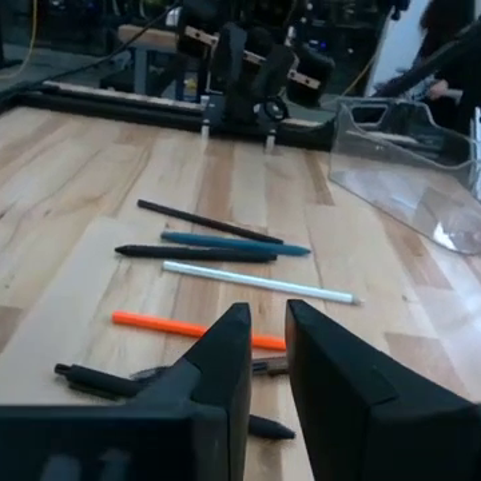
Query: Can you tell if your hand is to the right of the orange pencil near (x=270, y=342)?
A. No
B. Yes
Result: A
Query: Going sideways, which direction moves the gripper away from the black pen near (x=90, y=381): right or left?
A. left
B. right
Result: B
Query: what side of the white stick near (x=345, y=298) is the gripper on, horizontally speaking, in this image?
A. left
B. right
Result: A
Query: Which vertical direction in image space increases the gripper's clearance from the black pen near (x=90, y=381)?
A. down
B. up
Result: B
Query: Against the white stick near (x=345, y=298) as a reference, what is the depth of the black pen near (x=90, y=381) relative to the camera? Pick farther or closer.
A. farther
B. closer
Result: B
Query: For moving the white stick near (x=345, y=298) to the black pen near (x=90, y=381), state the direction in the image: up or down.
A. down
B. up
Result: A
